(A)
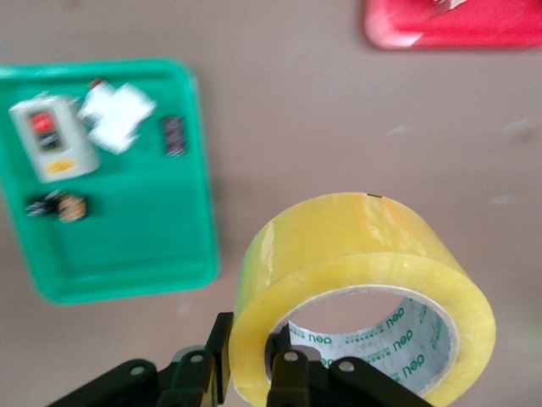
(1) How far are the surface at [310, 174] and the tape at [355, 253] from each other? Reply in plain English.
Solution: The 3D distance between the surface at [310, 174] and the tape at [355, 253] comes to 16.0 in.
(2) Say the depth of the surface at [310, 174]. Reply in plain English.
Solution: The distance between the camera and the surface at [310, 174] comes out to 20.1 in.
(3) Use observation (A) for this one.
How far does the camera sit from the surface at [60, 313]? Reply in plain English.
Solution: The camera is separated from the surface at [60, 313] by 20.8 in.
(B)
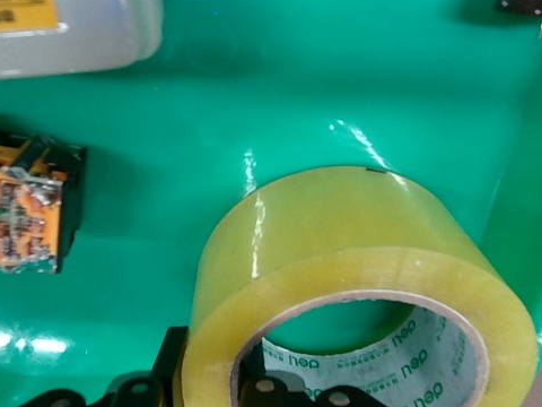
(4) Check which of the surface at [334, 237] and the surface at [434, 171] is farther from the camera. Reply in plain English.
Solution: Between the surface at [334, 237] and the surface at [434, 171], the one lying at greater depth is the surface at [434, 171].
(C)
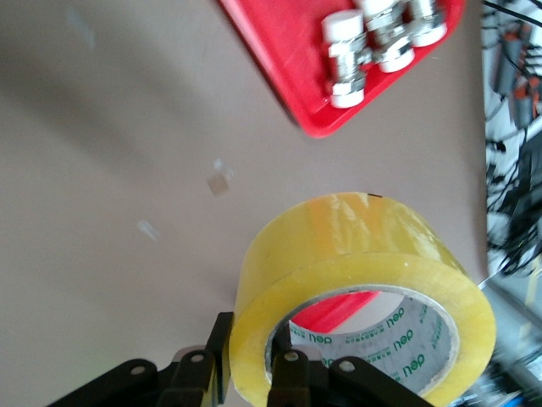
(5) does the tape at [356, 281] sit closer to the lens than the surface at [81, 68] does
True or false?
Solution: true
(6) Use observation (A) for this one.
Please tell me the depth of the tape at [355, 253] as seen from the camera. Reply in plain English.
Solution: The range from the camera to the tape at [355, 253] is 4.3 in.
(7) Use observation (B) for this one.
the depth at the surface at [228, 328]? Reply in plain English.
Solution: In camera coordinates, the surface at [228, 328] has a depth of 4.8 in.
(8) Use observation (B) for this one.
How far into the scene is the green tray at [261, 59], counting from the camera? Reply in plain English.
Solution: The range from the camera to the green tray at [261, 59] is 5.3 in.
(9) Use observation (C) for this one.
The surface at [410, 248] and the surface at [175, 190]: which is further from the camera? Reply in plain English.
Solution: When the surface at [410, 248] and the surface at [175, 190] are compared by camera distance, the farther is the surface at [175, 190].
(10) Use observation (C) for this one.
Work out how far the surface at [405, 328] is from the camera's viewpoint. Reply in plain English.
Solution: Along the camera's viewing axis, the surface at [405, 328] is 6.8 in out.
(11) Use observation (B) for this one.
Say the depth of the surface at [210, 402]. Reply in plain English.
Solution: The range from the camera to the surface at [210, 402] is 5.4 in.
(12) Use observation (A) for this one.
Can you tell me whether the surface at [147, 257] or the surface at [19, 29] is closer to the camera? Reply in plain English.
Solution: Looking at the surface at [147, 257] and the surface at [19, 29], what sits nearer the lens is the surface at [19, 29].
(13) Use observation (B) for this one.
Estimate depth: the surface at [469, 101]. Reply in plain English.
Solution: The camera depth at the surface at [469, 101] is 5.8 in.
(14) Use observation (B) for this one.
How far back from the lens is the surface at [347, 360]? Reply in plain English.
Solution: The picture puts the surface at [347, 360] at a depth of 7.6 in.
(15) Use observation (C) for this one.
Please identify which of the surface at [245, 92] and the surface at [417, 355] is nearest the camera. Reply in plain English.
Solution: For the surface at [245, 92] versus the surface at [417, 355], closer to the camera is the surface at [417, 355].
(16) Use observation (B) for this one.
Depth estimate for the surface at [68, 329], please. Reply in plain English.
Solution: The surface at [68, 329] has a depth from the camera of 7.2 in.
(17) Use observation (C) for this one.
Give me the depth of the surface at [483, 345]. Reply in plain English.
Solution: The camera sees the surface at [483, 345] at a depth of 5.3 in.
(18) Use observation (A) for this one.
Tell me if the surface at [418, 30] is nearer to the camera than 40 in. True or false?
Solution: true
